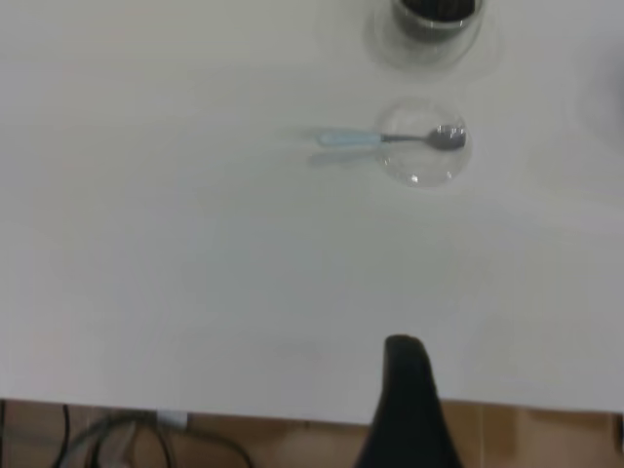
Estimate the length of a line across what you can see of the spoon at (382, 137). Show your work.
True size ~ 13.9 cm
Endpoints: (317, 137), (466, 137)
Apparent size = 466 - 317 = 149 px
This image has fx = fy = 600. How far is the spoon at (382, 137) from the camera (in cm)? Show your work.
Distance from the camera = focal length * true size / apparent size = 600 * 13.9 / 149 = 56.0 cm
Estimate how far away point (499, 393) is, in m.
0.490
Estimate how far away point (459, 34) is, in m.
0.536
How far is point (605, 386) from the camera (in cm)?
49.9
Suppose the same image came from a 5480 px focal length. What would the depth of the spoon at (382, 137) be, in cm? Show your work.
Distance from the camera = focal length * true size / apparent size = 5480 * 13.9 / 149 = 511.2 cm
